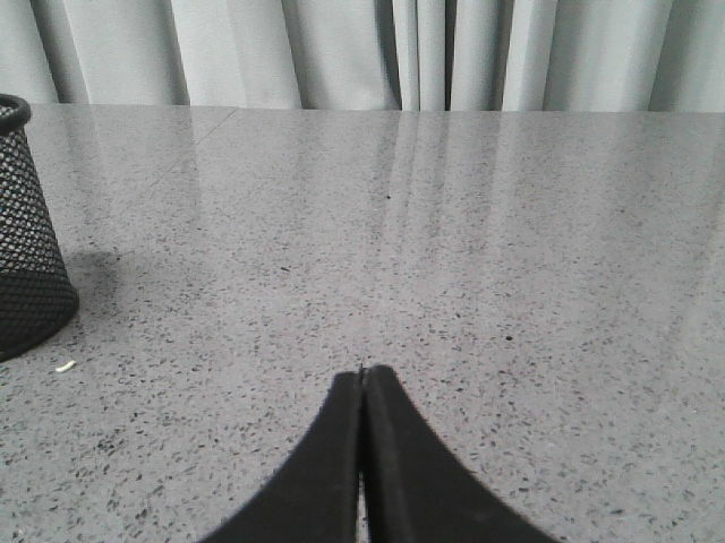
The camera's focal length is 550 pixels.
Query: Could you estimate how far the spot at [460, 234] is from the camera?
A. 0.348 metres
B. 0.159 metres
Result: A.
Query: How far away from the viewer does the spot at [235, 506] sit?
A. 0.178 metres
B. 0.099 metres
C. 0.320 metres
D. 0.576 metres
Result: A.
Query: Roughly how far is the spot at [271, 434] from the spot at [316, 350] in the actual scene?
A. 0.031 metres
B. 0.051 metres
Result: B.
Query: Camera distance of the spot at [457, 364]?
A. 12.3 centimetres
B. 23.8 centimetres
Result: B.
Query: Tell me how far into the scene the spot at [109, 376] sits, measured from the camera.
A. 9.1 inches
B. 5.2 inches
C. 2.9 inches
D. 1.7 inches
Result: A.
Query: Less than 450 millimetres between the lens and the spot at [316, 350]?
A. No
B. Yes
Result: B.
